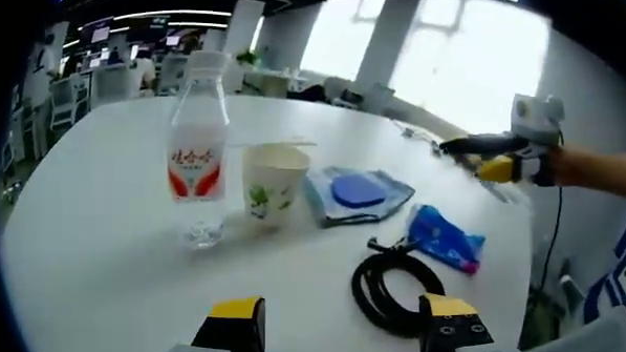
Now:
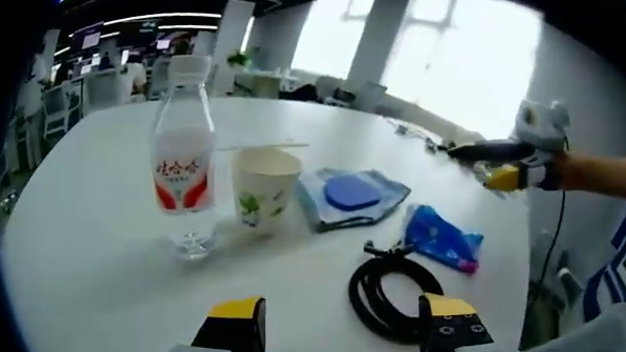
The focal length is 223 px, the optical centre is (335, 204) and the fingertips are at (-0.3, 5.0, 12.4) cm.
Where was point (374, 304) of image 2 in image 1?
[377, 298]
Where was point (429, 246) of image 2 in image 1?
[431, 245]
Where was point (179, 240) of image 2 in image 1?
[189, 229]
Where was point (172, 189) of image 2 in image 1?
[185, 177]
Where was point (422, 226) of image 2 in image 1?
[425, 226]
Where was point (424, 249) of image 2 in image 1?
[426, 248]
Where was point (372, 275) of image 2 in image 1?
[375, 270]
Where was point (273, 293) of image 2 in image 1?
[276, 287]
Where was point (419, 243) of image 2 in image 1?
[421, 242]
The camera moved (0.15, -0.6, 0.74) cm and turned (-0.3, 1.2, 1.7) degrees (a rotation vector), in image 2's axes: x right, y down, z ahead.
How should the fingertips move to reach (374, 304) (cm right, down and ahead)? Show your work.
Same point in image 1: (377, 298)
Lens distortion: small
With the camera's turn undone = (377, 298) rotated by (0.3, -1.2, -1.7) degrees = (375, 295)
Parallax in y = 295 - 304 = -9 px, too small to triangulate
Depth by eye ≈ 19.3 cm
Right of the camera ≈ 3.7 cm
Down from the camera ≈ 9.3 cm
Offset = (right, down, depth) - fingertips = (3.7, 9.3, 19.3) - (-0.3, 5.0, 12.4) = (4.0, 4.3, 6.9) cm
Between the fingers? no
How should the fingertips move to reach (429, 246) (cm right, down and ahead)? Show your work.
Same point in image 1: (431, 245)
Lens distortion: small
With the camera's turn undone = (431, 245) rotated by (0.3, -1.2, -1.7) degrees = (427, 241)
Parallax in y = 241 - 246 = -5 px, too small to triangulate
Depth by eye ≈ 29.8 cm
Right of the camera ≈ 13.6 cm
Down from the camera ≈ 6.0 cm
Offset = (right, down, depth) - fingertips = (13.6, 6.0, 29.8) - (-0.3, 5.0, 12.4) = (13.9, 1.0, 17.4) cm
Between the fingers? no
